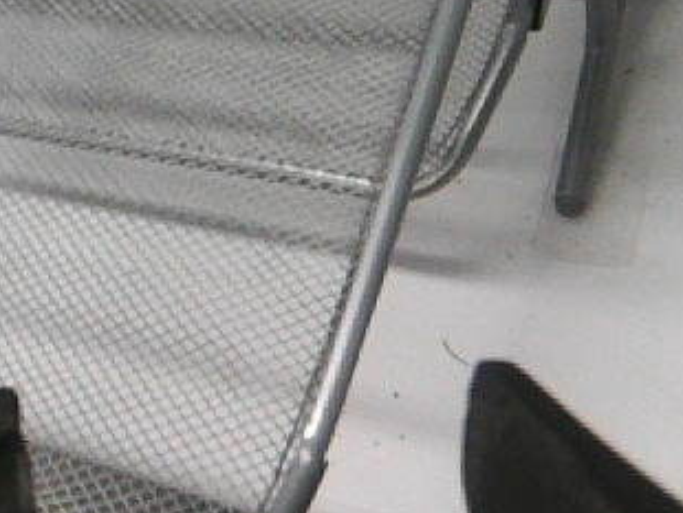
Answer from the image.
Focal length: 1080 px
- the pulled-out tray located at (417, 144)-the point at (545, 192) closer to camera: the pulled-out tray located at (417, 144)
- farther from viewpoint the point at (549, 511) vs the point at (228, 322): the point at (228, 322)
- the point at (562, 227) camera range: 13.7 inches
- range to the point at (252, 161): 13.1 inches
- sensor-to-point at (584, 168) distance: 13.6 inches
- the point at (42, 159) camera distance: 16.2 inches
